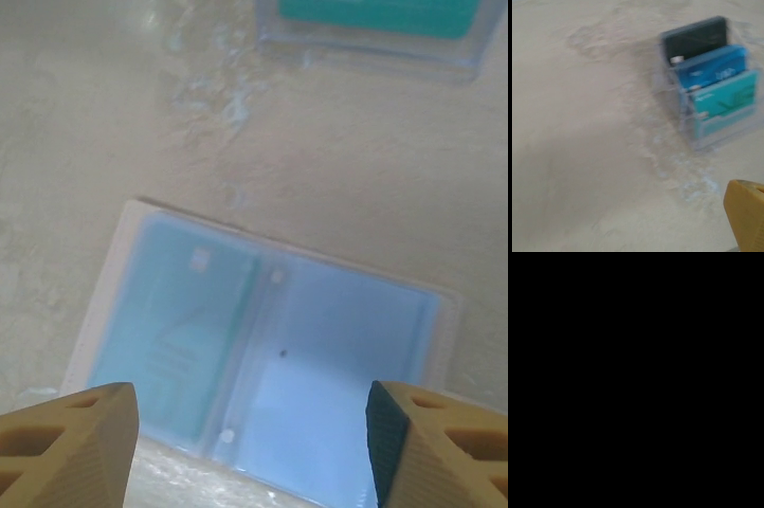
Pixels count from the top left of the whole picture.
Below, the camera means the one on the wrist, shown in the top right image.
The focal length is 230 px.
Q1. The black card near (695, 37) closer than 10cm to the fingertips?
A1. Nope

Q2. Right or left: which way to slide the gripper toward the green card near (726, 95)? Use a full sentence.
A2. To grasp the green card near (726, 95), the jaws have to slide right.

Q3. What is the separation between the fingertips and the blue card near (713, 71) in centimetres? Roughly is fine. Use a full sentence.
A3. From the end effector fingertips to the blue card near (713, 71) it is 21cm.

